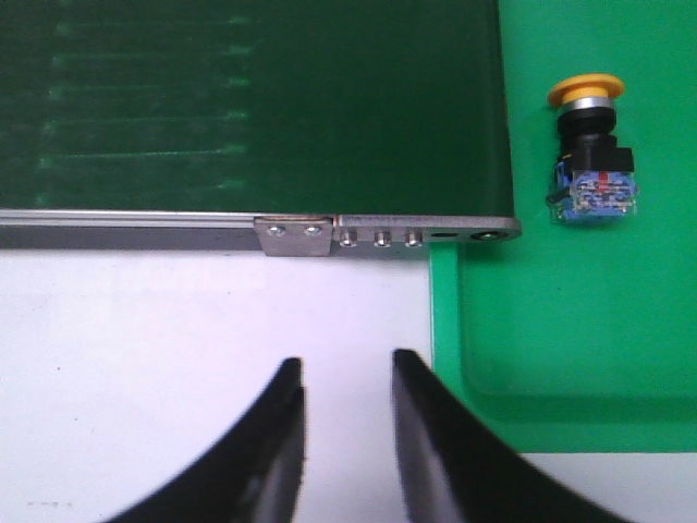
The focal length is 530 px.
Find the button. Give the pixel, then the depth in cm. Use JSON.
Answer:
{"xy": [588, 153], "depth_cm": 28.1}

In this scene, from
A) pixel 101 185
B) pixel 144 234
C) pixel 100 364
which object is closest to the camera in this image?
pixel 101 185

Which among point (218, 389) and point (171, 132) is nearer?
point (171, 132)

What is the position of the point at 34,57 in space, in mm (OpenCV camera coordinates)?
(-129, -80, 225)

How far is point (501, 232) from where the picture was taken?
0.234 metres

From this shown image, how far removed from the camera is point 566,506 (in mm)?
63

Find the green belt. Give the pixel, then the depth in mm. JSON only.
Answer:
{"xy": [252, 104], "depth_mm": 231}

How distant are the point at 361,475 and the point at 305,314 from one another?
84mm

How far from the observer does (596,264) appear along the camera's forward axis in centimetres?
29.8

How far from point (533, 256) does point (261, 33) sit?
18.1 centimetres

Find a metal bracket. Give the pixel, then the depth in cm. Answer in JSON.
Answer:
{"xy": [381, 233], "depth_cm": 23.1}

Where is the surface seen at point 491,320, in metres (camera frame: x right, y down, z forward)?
(0.078, 0.038, 0.287)

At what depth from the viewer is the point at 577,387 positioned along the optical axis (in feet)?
0.928

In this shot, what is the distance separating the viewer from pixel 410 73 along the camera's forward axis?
0.789ft

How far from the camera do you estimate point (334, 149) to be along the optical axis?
0.230 meters

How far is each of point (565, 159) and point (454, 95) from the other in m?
0.087

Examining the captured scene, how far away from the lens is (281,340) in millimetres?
278

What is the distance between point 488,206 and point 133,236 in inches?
6.26

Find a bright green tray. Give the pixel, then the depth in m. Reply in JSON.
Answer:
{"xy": [566, 316], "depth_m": 0.290}

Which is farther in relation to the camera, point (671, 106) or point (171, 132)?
point (671, 106)

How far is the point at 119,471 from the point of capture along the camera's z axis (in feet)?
0.850
